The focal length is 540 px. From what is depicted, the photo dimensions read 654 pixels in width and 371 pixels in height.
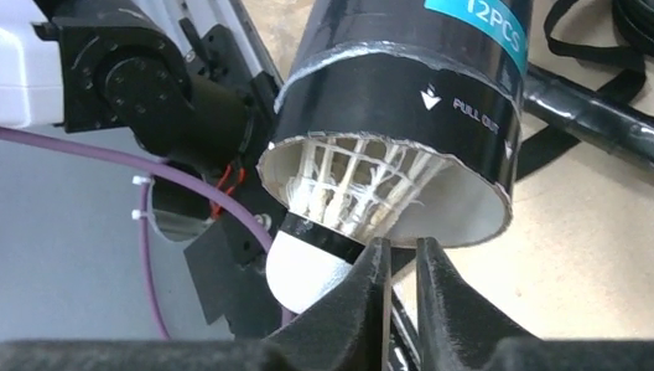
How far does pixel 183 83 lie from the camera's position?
34.7cm

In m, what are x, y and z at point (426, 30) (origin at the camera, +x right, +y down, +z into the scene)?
(0.023, -0.036, 0.123)

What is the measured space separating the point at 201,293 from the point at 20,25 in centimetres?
20.8

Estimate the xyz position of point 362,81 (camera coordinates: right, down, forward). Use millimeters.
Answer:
(8, -23, 121)

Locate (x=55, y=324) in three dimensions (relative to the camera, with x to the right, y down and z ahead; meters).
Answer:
(-0.242, 0.125, 0.522)

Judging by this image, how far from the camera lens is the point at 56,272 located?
54.0 cm

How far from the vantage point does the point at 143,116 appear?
0.33 metres

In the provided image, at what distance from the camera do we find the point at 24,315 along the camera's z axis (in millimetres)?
557

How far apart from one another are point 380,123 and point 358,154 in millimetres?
13

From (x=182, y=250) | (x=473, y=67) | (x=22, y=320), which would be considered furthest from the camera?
(x=22, y=320)

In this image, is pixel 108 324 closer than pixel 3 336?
Yes

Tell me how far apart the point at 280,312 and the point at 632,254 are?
218 mm

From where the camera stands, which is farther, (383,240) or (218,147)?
(218,147)

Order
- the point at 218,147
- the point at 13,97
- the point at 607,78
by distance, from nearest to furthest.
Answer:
the point at 607,78 < the point at 13,97 < the point at 218,147

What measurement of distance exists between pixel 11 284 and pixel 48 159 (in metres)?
0.13

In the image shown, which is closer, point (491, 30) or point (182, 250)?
point (491, 30)

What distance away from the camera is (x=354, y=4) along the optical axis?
5.20 inches

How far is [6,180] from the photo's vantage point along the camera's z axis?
0.64 metres

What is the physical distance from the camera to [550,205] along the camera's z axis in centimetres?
27.1

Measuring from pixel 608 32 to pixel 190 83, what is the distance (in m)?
0.25

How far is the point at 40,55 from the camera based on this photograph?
0.940 feet

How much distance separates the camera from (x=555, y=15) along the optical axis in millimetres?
271

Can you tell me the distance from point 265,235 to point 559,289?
0.18 m
